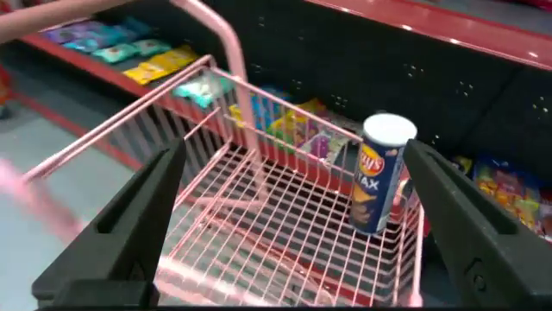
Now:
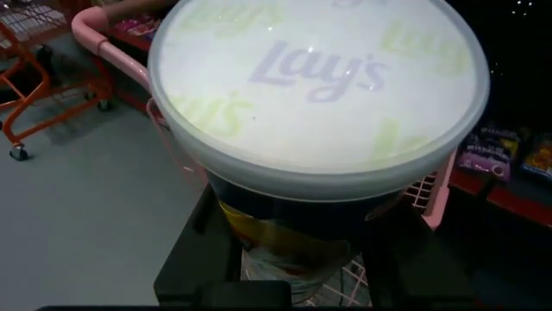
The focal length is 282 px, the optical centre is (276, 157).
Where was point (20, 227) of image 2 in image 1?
out of view
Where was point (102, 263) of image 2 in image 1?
out of view
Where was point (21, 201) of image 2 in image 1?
out of view
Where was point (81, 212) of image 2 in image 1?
out of view
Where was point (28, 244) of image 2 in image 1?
out of view
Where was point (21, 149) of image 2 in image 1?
out of view
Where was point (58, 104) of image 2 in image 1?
out of view
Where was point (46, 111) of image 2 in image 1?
out of view
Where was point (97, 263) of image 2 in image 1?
out of view
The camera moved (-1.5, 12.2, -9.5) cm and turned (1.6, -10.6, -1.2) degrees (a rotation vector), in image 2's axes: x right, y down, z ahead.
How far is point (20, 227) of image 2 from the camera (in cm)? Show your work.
In image 1: out of view, so can't triangulate
Depth: about 119.3 cm
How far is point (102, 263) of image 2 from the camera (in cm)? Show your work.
In image 1: out of view, so can't triangulate
Depth: about 105.7 cm
